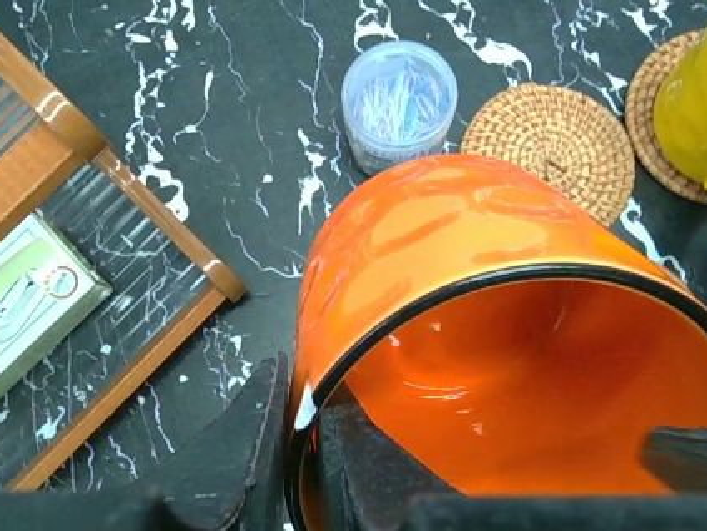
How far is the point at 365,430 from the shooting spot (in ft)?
0.33

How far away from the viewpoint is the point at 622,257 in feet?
0.37

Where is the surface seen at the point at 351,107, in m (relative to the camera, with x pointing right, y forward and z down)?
(-0.001, 0.339, -0.081)

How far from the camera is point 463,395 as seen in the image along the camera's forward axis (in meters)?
0.19

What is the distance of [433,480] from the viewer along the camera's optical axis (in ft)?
0.27

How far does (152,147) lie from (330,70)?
118mm

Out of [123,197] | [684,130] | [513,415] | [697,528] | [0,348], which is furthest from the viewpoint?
[123,197]

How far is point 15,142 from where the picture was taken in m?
0.23

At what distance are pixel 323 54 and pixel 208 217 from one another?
0.12 meters

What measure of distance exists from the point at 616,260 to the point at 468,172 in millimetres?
48

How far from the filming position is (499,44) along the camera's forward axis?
1.326 feet

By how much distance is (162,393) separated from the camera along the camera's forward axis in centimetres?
36.0

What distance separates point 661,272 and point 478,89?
30.6 centimetres

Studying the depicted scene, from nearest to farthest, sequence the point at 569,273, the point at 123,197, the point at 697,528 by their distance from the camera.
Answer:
the point at 697,528
the point at 569,273
the point at 123,197

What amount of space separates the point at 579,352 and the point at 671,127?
0.780 ft

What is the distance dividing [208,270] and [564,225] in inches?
9.44

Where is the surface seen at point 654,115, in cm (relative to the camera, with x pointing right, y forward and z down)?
(16.6, 37.5, -8.3)

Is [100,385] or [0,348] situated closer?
[0,348]

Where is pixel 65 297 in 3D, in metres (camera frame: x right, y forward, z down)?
(-0.149, 0.329, 0.016)

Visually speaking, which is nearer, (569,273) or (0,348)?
(569,273)

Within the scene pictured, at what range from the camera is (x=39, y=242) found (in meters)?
0.33

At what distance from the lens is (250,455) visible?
8.8cm

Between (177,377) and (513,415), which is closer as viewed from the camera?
(513,415)
